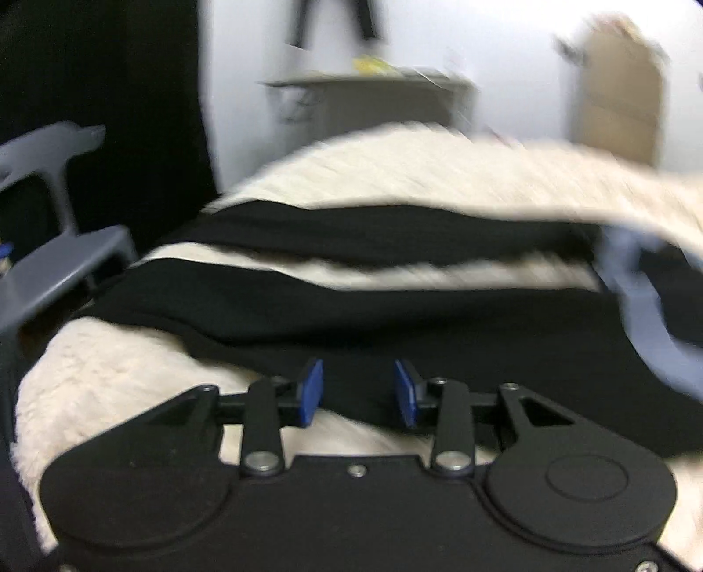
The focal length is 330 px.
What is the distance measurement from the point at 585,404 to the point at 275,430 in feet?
0.41

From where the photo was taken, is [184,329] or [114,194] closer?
[184,329]

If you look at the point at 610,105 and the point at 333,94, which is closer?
the point at 610,105

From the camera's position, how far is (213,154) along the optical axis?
169.7 cm

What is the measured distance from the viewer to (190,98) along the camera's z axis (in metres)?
1.24

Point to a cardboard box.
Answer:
(615, 88)

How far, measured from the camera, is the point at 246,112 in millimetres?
1784

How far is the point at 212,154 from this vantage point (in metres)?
1.57

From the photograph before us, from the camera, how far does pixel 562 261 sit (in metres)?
0.24

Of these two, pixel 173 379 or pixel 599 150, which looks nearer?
pixel 173 379

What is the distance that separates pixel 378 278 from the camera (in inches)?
7.99

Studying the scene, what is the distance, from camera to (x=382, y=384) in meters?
0.13

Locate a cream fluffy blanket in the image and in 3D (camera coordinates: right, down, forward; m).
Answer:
(110,374), at (-0.155, 0.051, 0.155)

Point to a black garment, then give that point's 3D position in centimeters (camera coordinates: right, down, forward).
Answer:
(352, 304), at (-0.4, 0.6, 15.7)

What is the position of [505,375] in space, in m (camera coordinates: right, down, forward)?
(0.065, 0.037, 0.132)

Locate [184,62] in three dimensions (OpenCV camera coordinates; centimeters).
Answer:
(-83.8, -109.6, 110.8)

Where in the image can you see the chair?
(57, 264)

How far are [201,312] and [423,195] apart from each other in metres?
0.30

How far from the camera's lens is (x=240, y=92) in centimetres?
167.5

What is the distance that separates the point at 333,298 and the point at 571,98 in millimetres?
1732

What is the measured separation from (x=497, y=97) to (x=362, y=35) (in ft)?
2.48
